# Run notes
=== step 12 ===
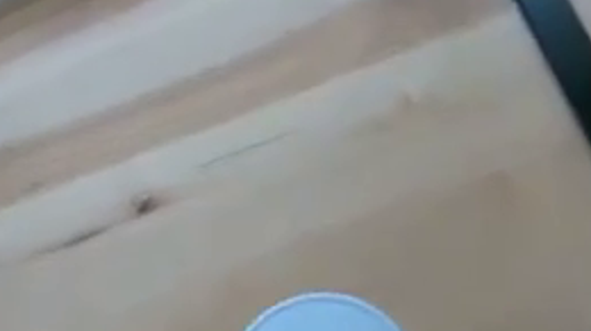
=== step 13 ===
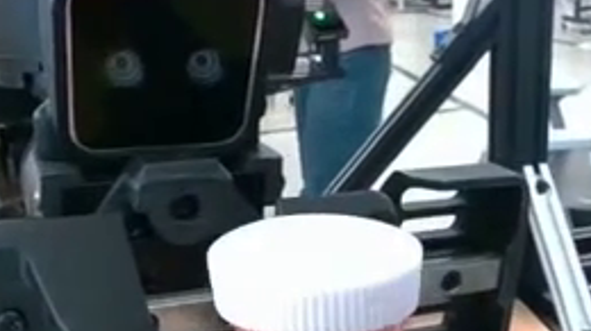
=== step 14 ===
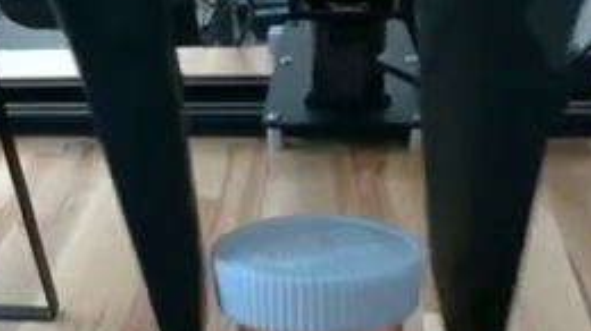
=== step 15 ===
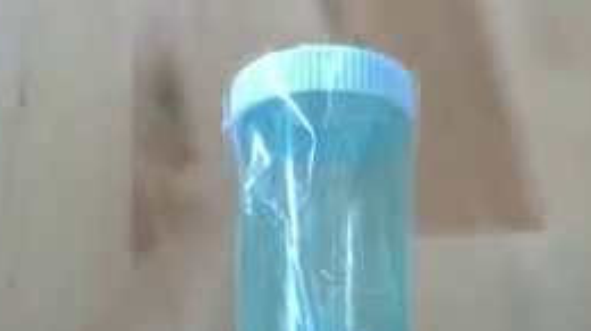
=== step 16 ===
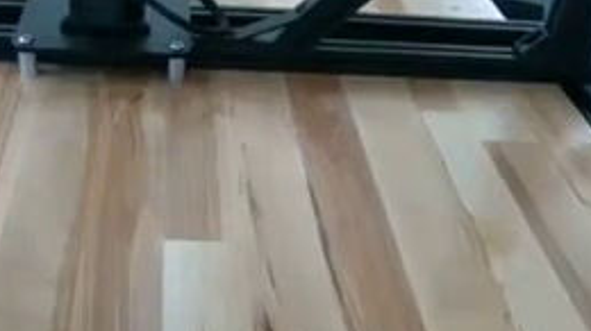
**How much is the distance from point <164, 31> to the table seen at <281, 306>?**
around 264 mm

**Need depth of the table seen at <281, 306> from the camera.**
around 368 mm

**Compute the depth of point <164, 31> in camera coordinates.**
around 550 mm

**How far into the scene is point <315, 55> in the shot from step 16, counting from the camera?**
around 574 mm

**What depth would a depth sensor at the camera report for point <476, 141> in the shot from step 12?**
around 188 mm

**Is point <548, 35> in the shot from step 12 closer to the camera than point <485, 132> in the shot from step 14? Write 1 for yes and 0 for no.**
0

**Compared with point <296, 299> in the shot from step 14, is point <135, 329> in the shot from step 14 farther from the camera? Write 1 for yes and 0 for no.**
1

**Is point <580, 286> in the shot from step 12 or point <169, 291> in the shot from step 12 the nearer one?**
point <580, 286> in the shot from step 12

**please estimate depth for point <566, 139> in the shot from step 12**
around 181 mm

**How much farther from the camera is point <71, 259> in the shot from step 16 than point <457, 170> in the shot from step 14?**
270 mm

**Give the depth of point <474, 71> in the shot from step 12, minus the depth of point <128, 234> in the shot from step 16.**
-202 mm

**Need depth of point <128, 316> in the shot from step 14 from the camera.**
around 400 mm

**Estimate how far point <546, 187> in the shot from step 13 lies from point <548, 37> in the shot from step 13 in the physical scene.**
around 109 mm

